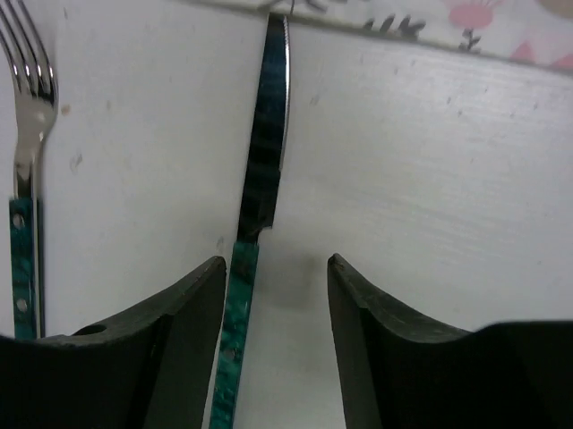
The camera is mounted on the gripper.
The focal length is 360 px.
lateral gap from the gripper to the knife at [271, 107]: Left: 0.002 m.
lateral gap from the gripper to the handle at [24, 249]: Left: 0.136 m.
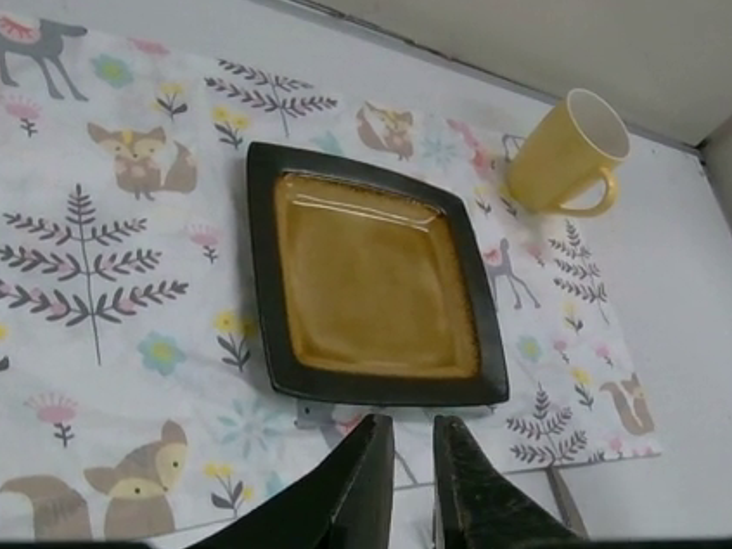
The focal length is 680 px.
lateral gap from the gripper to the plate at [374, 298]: Left: 0.038 m.
